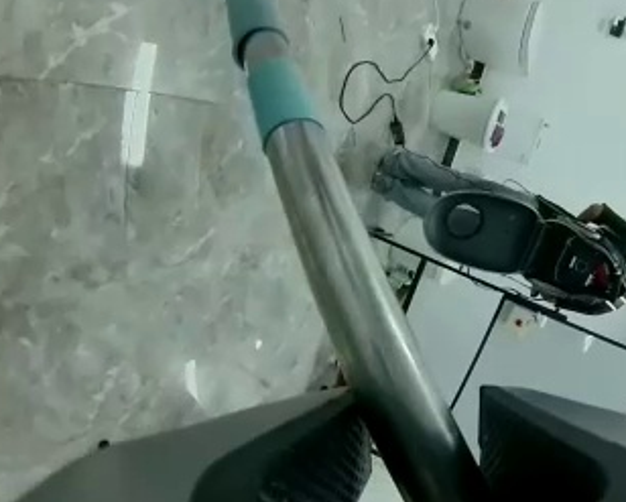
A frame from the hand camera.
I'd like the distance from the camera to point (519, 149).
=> approx. 68.6 in
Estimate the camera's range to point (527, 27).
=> approx. 47.8 in
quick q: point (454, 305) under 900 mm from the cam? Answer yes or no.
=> no
